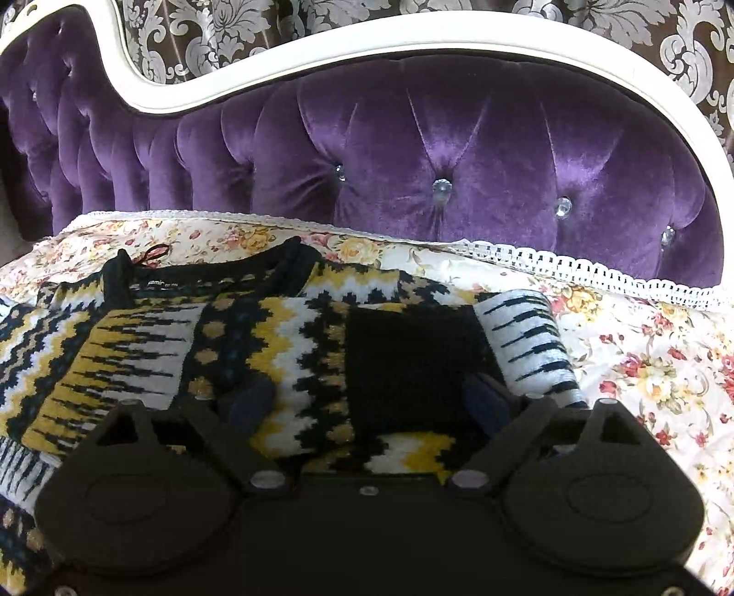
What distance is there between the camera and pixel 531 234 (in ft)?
0.763

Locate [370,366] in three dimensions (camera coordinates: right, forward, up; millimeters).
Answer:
(-1, 144, -27)

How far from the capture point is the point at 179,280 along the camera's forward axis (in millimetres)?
228

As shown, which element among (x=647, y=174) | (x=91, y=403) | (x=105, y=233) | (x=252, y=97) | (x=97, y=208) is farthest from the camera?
(x=97, y=208)

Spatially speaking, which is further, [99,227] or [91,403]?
[99,227]

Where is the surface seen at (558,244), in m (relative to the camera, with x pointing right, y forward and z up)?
(0.140, 0.230, 0.044)

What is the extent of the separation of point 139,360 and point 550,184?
280 millimetres

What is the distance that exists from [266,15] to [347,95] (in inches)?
6.67

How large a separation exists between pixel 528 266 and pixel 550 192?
0.058 metres

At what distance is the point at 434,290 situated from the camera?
20.7cm

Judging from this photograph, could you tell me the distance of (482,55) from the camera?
20.4 cm

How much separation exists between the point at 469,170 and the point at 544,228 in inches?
2.77

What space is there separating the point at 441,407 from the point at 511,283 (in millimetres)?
119

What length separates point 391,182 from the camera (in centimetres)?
25.2

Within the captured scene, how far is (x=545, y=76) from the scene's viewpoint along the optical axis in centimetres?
18.7

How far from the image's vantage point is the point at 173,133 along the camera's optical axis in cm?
32.3

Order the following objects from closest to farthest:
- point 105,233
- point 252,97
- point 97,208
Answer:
point 252,97 → point 105,233 → point 97,208

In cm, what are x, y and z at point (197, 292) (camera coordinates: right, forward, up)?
(-12.0, 21.5, 0.7)

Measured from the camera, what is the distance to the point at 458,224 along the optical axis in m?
0.249

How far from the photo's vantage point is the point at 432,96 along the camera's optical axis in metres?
0.216

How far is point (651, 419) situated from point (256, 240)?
29.8cm

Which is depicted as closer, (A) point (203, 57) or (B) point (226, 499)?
(B) point (226, 499)

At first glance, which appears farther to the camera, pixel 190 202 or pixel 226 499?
pixel 190 202
